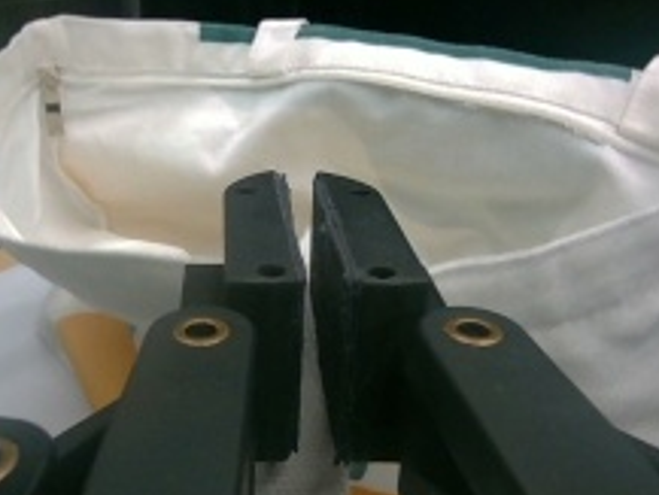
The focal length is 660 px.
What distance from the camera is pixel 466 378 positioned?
0.070m

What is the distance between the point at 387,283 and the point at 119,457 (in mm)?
40

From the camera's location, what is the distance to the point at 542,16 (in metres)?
1.336

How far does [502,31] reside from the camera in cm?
141.8

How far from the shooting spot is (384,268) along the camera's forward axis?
0.287 feet

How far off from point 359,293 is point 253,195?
31 millimetres

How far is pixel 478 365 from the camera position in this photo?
2.82 inches

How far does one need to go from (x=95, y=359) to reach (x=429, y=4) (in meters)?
1.366

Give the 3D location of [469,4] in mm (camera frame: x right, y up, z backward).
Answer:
(294, 522, -1458)

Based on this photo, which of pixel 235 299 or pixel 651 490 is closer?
pixel 651 490

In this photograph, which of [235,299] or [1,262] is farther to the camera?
[1,262]

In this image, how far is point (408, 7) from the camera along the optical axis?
5.209 ft

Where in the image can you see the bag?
(554, 283)

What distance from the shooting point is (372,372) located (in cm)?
8.6

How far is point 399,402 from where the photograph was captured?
8.8cm

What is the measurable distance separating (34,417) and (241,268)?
34.5cm

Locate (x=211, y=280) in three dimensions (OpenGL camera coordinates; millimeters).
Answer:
(-17, -5, -91)
